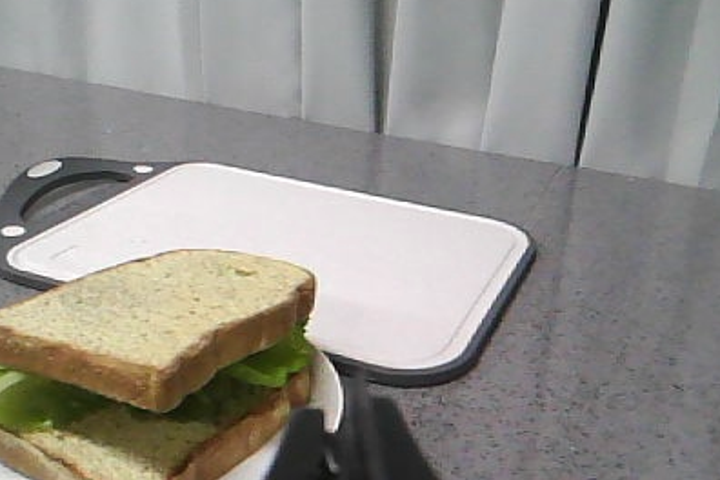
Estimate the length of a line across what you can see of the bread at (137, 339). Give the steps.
Actual span ≈ 13.5 cm
Opposite edges: (33, 372), (314, 283)
Span in the image = √((314 − 33)² + (372 − 283)²) = 295 px
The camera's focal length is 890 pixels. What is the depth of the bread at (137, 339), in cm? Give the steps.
Distance from the camera = focal length × actual span ÷ span in the image = 890 × 13.5 ÷ 295 = 40.7 cm
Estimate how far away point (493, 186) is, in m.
0.767
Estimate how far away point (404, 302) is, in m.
0.542
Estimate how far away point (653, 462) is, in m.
0.421
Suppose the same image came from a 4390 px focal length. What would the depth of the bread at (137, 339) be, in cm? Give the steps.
Distance from the camera = focal length × actual span ÷ span in the image = 4390 × 13.5 ÷ 295 = 200.9 cm
